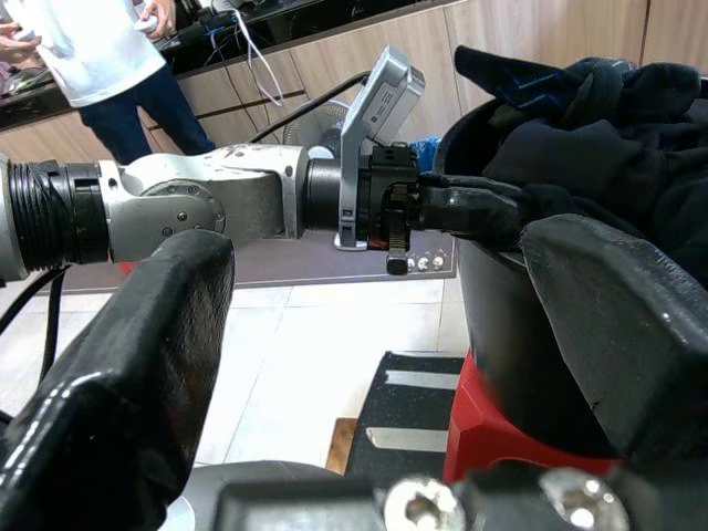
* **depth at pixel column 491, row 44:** 102.1 cm
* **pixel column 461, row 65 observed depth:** 38.2 cm
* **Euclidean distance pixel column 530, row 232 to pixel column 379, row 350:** 93.6 cm
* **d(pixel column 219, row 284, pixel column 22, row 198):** 17.0 cm
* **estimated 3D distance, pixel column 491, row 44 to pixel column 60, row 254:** 104.2 cm
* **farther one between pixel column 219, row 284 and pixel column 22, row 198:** pixel column 22, row 198
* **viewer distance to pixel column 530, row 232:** 10.0 cm
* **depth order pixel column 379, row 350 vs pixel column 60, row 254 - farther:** pixel column 379, row 350
